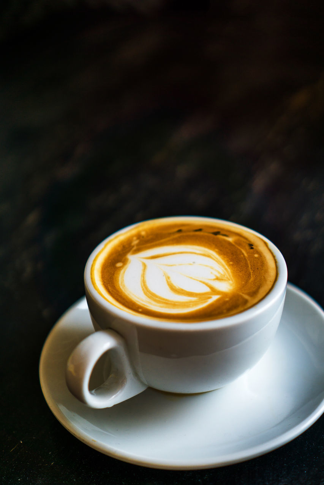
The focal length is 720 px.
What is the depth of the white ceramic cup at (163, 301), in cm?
31.8
